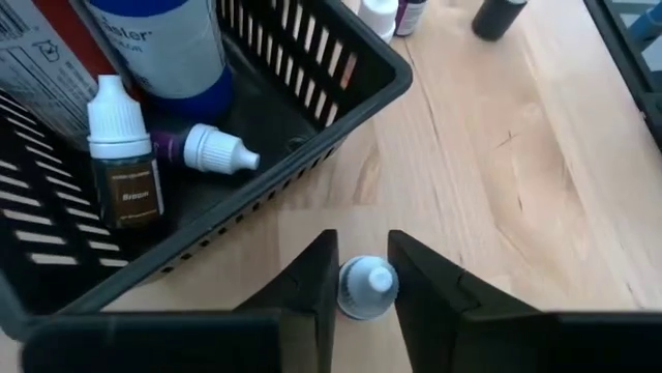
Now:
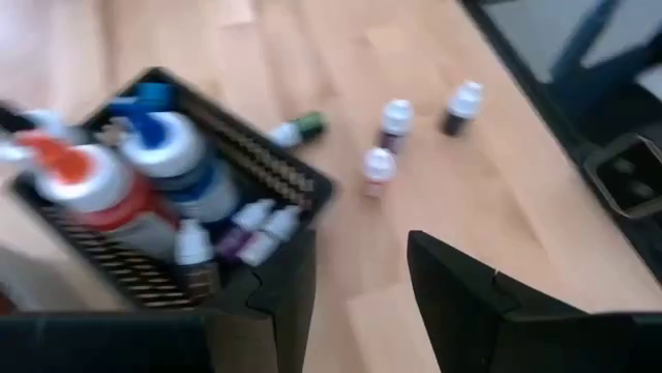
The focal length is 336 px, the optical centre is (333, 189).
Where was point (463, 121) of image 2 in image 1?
[509, 15]
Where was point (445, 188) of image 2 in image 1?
[462, 99]
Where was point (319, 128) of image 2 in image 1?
out of view
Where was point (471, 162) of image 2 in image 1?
[505, 77]
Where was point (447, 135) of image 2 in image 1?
[481, 36]
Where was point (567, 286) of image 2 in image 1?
[605, 269]
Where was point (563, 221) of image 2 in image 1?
[615, 183]
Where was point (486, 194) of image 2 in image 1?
[517, 121]
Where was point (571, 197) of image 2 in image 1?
[632, 156]
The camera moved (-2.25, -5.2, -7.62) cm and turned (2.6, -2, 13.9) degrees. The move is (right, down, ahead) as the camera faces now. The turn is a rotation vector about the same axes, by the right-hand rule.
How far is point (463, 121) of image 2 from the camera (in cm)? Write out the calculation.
Same point in image 1: (509, 15)
Lens distortion: small
Without the rotation = (509, 15) rotated by (-2.6, 2, -13.9) degrees = (474, -7)
Disparity in y = -7 - 121 = -128 px
Pixels from centre = -7 - 189 = -196 px
Depth = (focal length * move down - pixels from centre * move ahead) / disparity = (336 * (-5.2) - (-196) * (-7.62)) / (-128) = (-1747.2 - 1493.52) / (-128) = -3240.72 / (-128) = 25.3 cm
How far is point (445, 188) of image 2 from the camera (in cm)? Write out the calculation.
Same point in image 1: (462, 99)
Lens distortion: small
Without the rotation = (462, 99) rotated by (-2.6, 2, -13.9) degrees = (450, 84)
Disparity in y = 84 - 188 = -104 px
Pixels from centre = 84 - 189 = -105 px
Depth = (focal length * move down - pixels from centre * move ahead) / disparity = (336 * (-5.2) - (-105) * (-7.62)) / (-104) = (-1747.2 - 800.1) / (-104) = -2547.3 / (-104) = 24.5 cm
